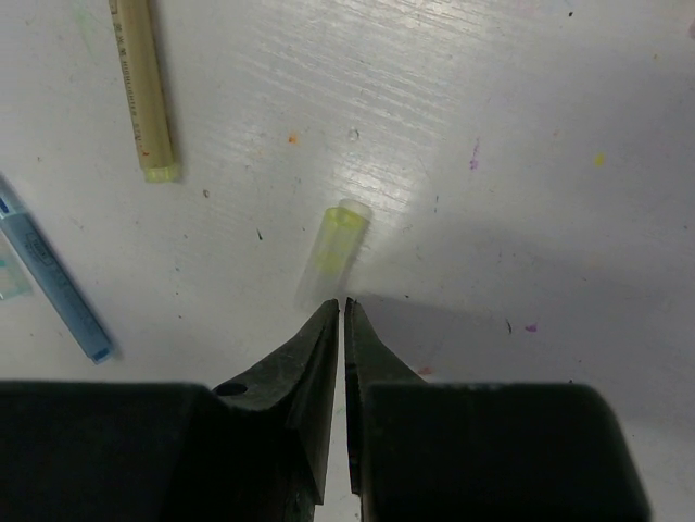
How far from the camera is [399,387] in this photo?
0.116 feet

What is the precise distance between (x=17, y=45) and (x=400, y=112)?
0.156 metres

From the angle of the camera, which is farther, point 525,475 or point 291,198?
point 291,198

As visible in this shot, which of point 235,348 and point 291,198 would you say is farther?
point 235,348

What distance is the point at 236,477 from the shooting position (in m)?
0.041

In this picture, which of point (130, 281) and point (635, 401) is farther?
point (130, 281)

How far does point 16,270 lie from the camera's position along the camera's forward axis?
0.222 meters

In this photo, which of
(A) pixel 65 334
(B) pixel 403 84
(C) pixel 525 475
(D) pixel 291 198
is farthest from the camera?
(A) pixel 65 334

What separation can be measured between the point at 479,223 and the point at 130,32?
0.128 m

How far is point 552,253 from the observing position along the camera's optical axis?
0.124 m

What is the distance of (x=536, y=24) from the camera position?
0.105 metres

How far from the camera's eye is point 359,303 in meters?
0.148

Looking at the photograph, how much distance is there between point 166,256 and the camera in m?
0.180

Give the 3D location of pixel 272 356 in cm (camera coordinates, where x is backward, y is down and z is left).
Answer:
(-9.7, 2.2, 1.9)

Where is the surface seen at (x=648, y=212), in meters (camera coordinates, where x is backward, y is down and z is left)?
(-0.111, -0.012, -0.077)

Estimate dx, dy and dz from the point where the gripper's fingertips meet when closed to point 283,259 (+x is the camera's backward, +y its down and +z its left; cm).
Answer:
(-1.0, -1.8, 2.2)

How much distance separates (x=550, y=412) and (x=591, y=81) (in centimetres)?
10.1

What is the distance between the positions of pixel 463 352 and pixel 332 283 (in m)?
0.052

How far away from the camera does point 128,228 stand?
182mm

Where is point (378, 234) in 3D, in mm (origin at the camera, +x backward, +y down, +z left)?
(-141, -8, -7)

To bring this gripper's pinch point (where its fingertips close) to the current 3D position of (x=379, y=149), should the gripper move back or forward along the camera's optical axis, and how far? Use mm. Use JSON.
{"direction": "back", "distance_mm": 18}

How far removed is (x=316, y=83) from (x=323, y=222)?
44 mm

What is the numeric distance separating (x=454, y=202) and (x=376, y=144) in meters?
0.030

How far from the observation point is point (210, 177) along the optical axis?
6.17 inches

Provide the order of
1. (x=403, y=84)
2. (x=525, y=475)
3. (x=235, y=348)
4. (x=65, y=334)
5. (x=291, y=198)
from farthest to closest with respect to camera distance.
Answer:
(x=65, y=334), (x=235, y=348), (x=291, y=198), (x=403, y=84), (x=525, y=475)

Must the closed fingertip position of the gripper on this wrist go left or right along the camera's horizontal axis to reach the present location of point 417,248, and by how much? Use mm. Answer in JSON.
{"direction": "right", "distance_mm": 25}

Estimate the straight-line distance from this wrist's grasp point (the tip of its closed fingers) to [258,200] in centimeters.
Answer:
4.9
